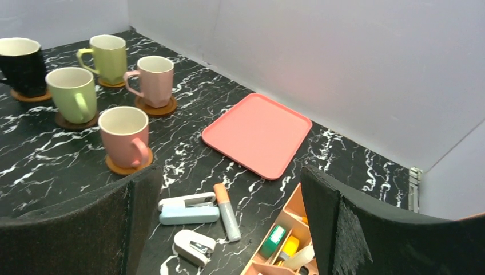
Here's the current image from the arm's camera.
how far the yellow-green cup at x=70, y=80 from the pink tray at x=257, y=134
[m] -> Around 0.452 m, point to point.
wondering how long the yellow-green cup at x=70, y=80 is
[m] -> 0.120 m.
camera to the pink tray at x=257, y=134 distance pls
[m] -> 0.674 m.
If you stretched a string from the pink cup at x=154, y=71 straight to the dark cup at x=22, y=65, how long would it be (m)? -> Around 0.266 m, point to point.
